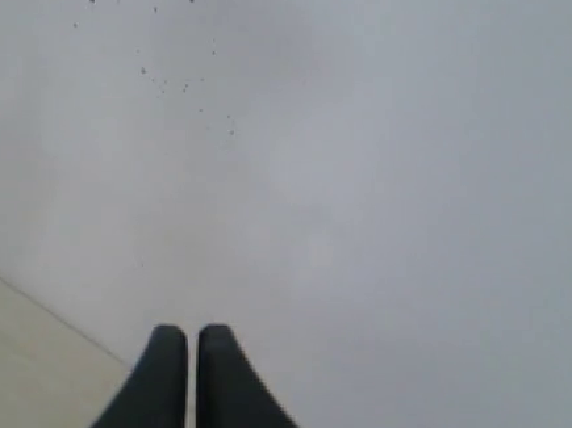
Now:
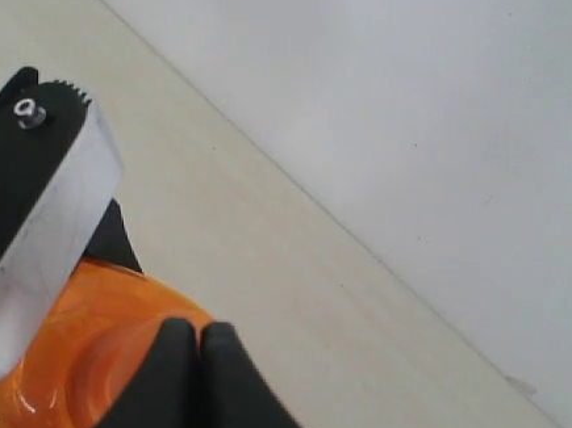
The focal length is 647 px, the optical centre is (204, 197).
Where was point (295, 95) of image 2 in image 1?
[35, 255]
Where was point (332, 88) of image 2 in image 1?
[60, 242]
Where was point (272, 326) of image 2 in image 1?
out of view
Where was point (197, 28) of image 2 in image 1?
out of view
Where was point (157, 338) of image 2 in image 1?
on the gripper
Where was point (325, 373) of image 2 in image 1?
out of view
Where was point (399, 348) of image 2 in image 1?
out of view
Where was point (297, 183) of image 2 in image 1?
[57, 333]
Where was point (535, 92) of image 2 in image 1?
[189, 214]
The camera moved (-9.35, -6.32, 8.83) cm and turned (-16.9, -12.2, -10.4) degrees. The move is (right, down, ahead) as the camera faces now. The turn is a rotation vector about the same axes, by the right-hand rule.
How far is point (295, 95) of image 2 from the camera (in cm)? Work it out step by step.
Match in image 1: (35, 255)
Lens distortion: small
Without the rotation = (35, 255) rotated by (16.9, 12.2, 10.4) degrees = (184, 45)
Parallax in x = 184 − 295 = -111 px
Pixels from centre = 184 − 204 = -20 px
Depth = (focal length × move right − pixels from centre × move ahead) ÷ parallax = (647 × (-9.35) − (-20) × 8.83) ÷ (-111) = (-6049.45 − (-176.6)) ÷ (-111) = -5872.85 ÷ (-111) = 52.9 cm
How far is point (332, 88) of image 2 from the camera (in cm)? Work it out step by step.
Match in image 1: (60, 242)
Lens distortion: small
Without the rotation = (60, 242) rotated by (16.9, 12.2, 10.4) degrees = (210, 36)
Parallax in x = 210 − 332 = -122 px
Pixels from centre = 210 − 204 = 6 px
Depth = (focal length × move right − pixels from centre × move ahead) ÷ parallax = (647 × (-9.35) − 6 × 8.83) ÷ (-122) = (-6049.45 − 52.98) ÷ (-122) = -6102.43 ÷ (-122) = 50.0 cm
